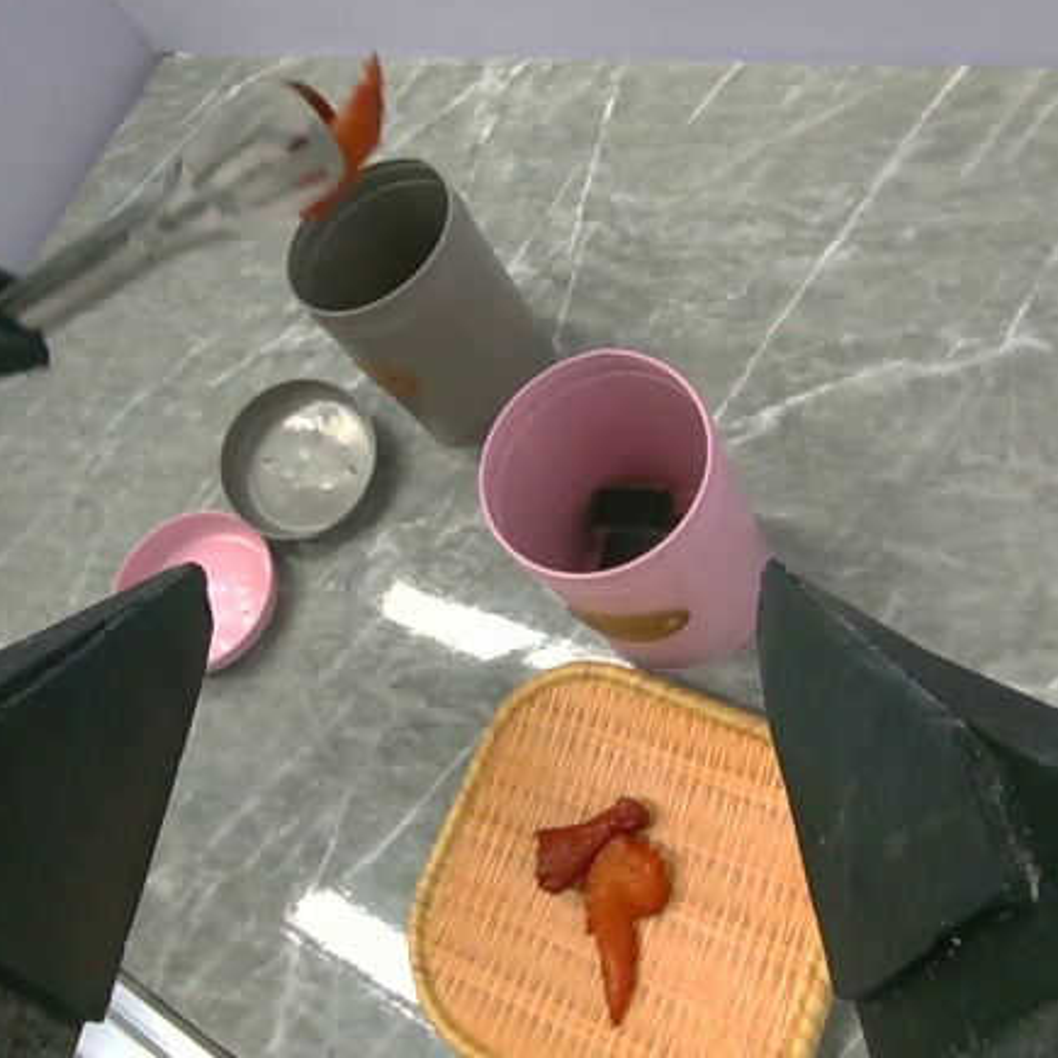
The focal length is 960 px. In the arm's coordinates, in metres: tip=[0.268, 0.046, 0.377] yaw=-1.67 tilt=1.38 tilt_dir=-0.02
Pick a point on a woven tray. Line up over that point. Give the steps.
Woven tray: pixel (733, 978)
Spot straight below the gripper: (802, 849)
Offset right in the picture ≈ -0.036 m
Offset up in the picture ≈ -0.055 m
Picture right, in the arm's axes = (cos(yaw), sin(yaw)) = (cos(-1.67), sin(-1.67)) = (-0.099, -0.995)
Picture up, in the arm's axes = (-sin(yaw), cos(yaw)) = (0.995, -0.099)
Move = offset right × picture right + offset up × picture up = -0.036 × (-0.099, -0.995) + (-0.055) × (0.995, -0.099) = (-0.051, 0.041) m
Target = tip + move = (0.268, 0.046) + (-0.051, 0.041) = (0.217, 0.087) m
Distance to move = √((-0.051)² + 0.041²) = 0.065 m
Lined up to begin with (within 0.02 m)? 0.065 ≥ 0.02, so no
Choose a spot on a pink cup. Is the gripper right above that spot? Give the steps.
Pink cup: pixel (609, 419)
Spot straight below the gripper: (802, 849)
Offset right in the picture ≈ -0.054 m
Offset up in the picture ≈ 0.189 m
Picture right, in the arm's axes = (cos(yaw), sin(yaw)) = (cos(-1.67), sin(-1.67)) = (-0.099, -0.995)
Picture up, in the arm's axes = (-sin(yaw), cos(yaw)) = (0.995, -0.099)
Move = offset right × picture right + offset up × picture up = -0.054 × (-0.099, -0.995) + 0.189 × (0.995, -0.099) = (0.193, 0.035) m
Target = tip + move = (0.268, 0.046) + (0.193, 0.035) = (0.461, 0.081) m
Distance to move = √(0.193² + 0.035²) = 0.196 m
Lined up (within 0.02 m)? 0.196 ≥ 0.02, so no
